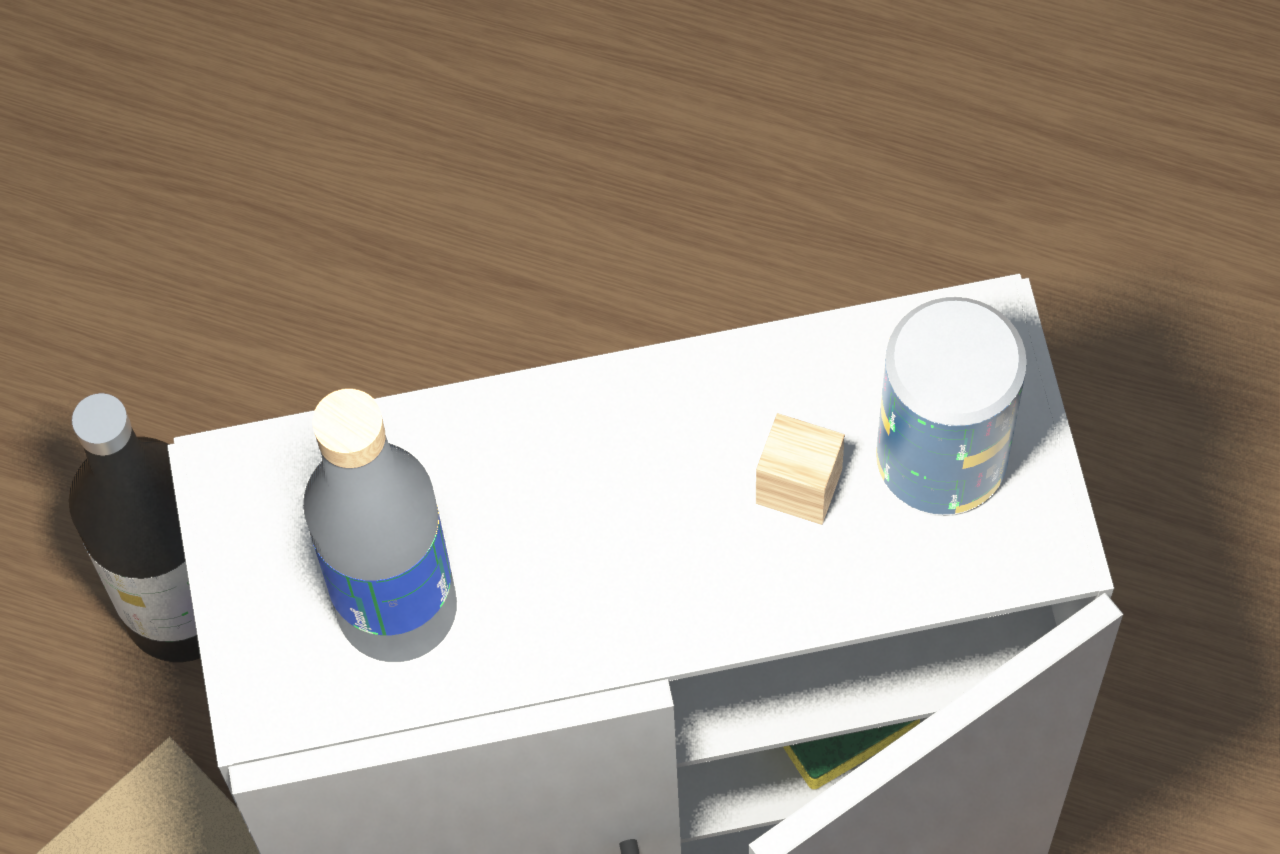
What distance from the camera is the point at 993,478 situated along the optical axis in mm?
1641

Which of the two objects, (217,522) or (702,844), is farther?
(702,844)

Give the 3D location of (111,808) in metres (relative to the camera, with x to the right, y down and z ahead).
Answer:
(-0.323, 0.233, 2.043)

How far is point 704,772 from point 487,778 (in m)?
0.265

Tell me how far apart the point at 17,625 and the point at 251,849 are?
22.5cm

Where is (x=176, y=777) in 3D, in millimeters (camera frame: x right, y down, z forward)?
(-284, 215, 2050)

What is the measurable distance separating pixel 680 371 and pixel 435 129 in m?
0.601

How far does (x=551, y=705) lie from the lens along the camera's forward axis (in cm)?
163.1

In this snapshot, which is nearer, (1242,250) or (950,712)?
(950,712)

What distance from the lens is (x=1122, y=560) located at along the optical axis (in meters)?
2.119

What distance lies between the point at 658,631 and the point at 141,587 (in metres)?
0.456

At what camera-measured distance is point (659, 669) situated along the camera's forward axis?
1637 mm

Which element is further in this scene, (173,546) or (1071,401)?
(1071,401)

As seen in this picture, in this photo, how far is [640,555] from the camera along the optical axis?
1660mm

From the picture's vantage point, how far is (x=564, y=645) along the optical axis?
5.390ft

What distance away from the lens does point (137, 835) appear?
2036mm

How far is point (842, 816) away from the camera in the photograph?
1.611 metres

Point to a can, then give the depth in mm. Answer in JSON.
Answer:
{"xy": [949, 404], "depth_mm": 1555}
